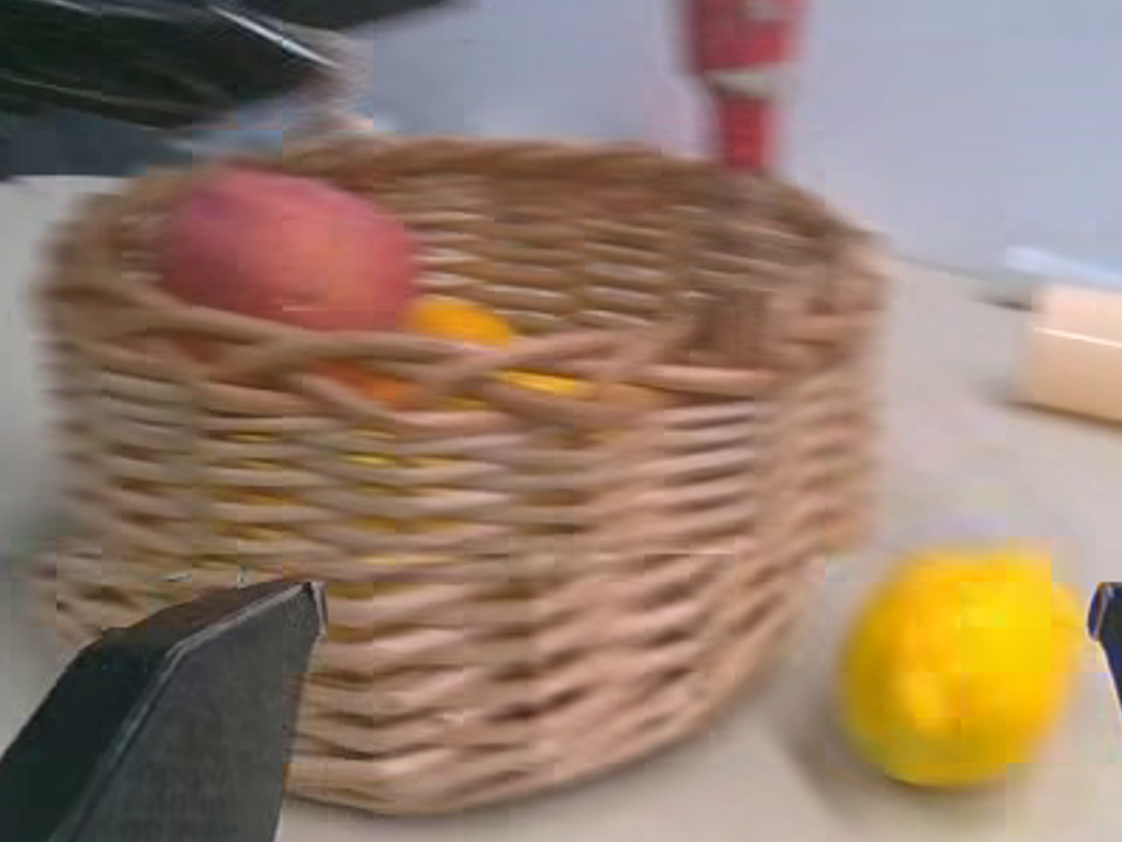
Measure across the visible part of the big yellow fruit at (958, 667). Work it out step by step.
Physical span ~ 5.2 cm
Edge pixels: (958, 555), (958, 784)
Apparent span = 784 - 555 = 229 px
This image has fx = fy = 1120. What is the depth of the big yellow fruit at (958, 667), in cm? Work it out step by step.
Distance from the camera = focal length * physical span / apparent span = 1120 * 5.2 / 229 = 25.4 cm
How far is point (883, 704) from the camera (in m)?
0.242
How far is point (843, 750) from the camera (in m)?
0.262
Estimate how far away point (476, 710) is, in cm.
21.6
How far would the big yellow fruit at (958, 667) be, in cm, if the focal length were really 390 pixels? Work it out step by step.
Distance from the camera = focal length * physical span / apparent span = 390 * 5.2 / 229 = 8.9 cm
